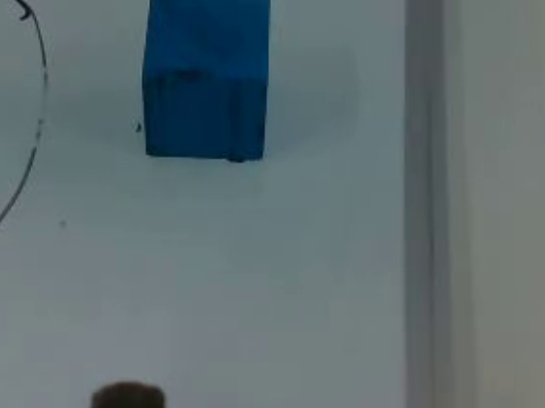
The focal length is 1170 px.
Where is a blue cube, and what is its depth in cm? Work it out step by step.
Location: (204, 77)
Opposite edges: (142, 74), (267, 76)
Size in pixels = √((267 − 142)² + (76 − 74)²) = 125 px
Actual size ≈ 4.7 cm
Depth = focal length × actual size ÷ size in pixels = 1170 × 4.7 ÷ 125 = 44.0 cm
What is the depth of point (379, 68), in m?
0.50
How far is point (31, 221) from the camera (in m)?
0.46
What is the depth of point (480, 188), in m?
0.46
